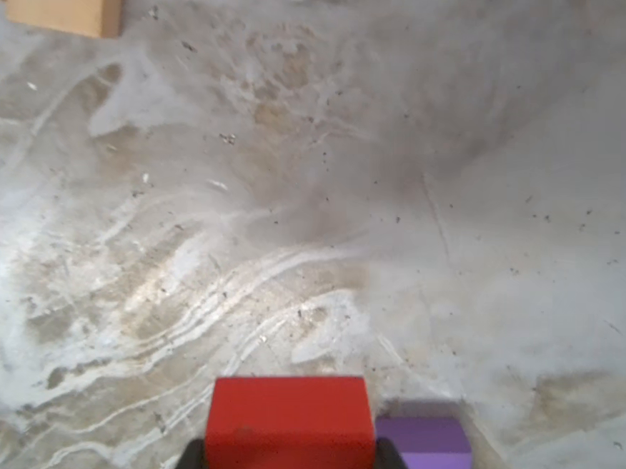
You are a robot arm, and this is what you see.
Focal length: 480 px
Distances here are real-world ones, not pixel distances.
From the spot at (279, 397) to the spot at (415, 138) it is 3 inches.
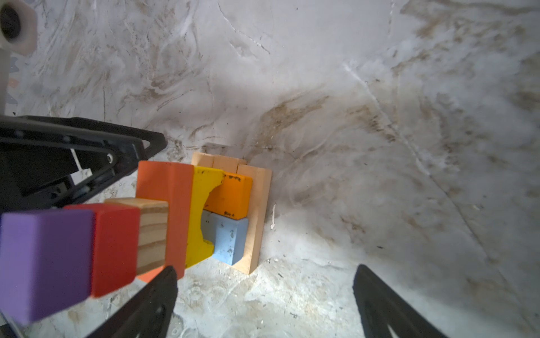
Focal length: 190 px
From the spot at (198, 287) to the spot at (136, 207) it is 5 inches.
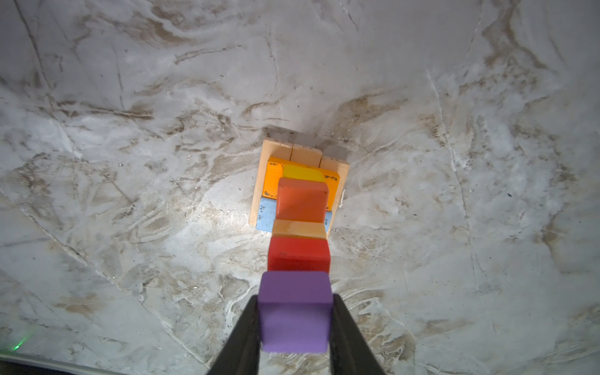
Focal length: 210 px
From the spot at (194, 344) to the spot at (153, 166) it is 9 inches.
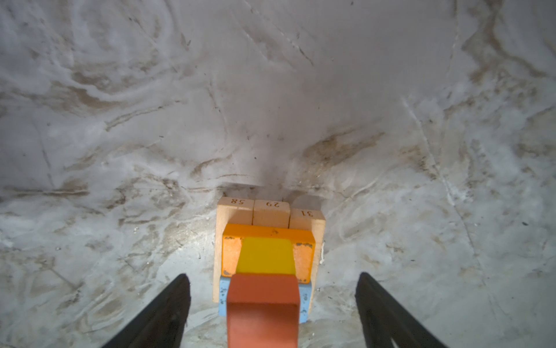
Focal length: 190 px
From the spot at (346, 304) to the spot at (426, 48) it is 7 inches.
